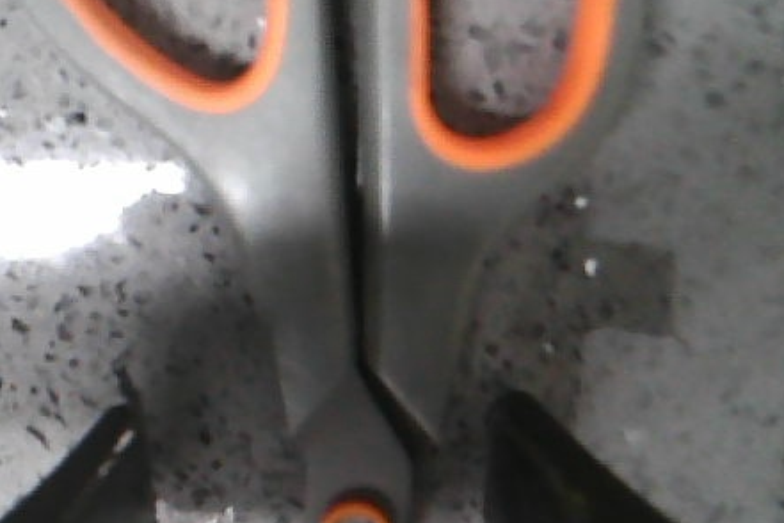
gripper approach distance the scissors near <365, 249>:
0.3 in
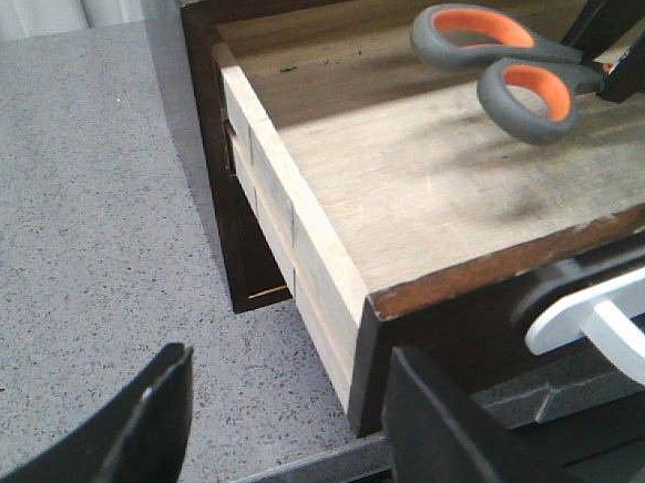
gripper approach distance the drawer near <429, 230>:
5.6 in
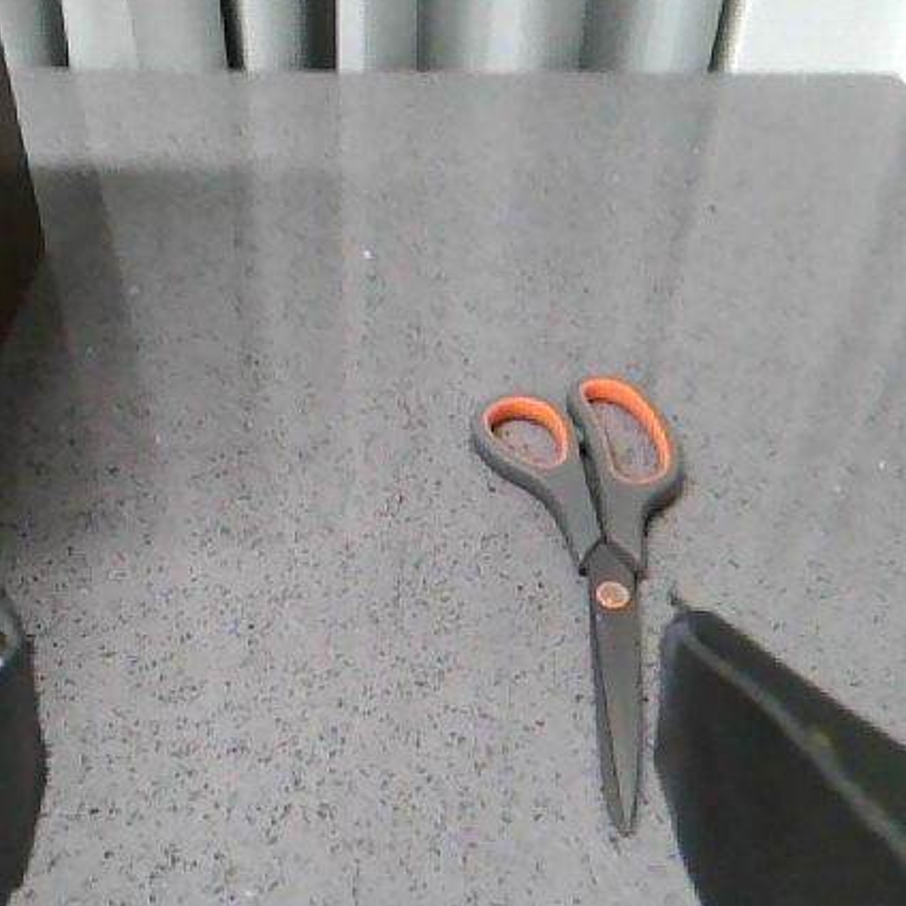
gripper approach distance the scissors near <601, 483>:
9.9 in
